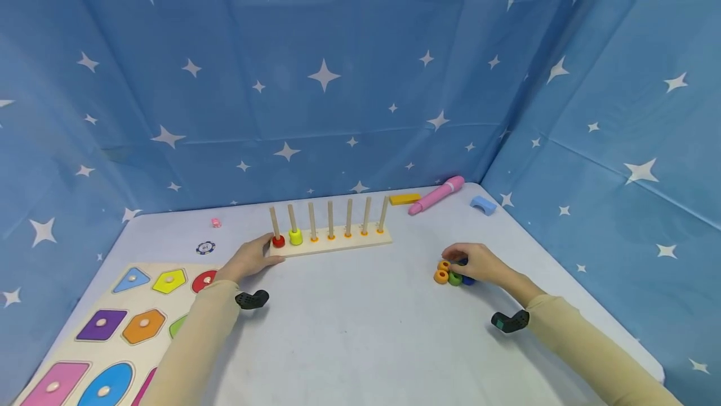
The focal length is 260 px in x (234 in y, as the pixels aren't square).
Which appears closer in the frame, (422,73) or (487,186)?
(422,73)

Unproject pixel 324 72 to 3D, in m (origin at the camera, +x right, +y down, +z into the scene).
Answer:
(-0.061, -0.280, 0.511)

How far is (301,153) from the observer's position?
2.125 feet

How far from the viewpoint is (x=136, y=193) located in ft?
2.077

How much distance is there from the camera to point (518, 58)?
0.586m

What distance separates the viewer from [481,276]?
0.496 metres

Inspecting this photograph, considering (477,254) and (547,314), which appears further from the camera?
(477,254)

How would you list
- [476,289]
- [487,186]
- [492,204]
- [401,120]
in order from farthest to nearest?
[487,186] > [492,204] > [401,120] > [476,289]

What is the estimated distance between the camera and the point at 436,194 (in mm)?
755

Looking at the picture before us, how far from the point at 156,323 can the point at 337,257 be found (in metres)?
0.353

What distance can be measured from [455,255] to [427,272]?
7.4 cm

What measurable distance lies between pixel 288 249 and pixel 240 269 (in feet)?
0.475

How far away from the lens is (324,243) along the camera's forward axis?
24.81 inches

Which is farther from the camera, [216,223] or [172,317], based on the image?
[216,223]

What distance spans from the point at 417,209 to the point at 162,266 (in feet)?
2.009

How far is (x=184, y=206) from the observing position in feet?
2.306

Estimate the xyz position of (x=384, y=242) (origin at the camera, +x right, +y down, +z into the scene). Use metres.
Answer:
(0.070, 0.108, 0.647)

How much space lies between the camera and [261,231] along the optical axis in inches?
26.78

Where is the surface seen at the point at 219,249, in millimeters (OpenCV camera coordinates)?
(-317, 119, 615)

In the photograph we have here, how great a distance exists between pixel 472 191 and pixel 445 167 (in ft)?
0.405

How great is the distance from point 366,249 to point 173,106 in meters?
0.513

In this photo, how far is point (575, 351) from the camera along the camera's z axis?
375 mm

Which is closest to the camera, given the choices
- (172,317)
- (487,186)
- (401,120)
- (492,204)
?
(172,317)
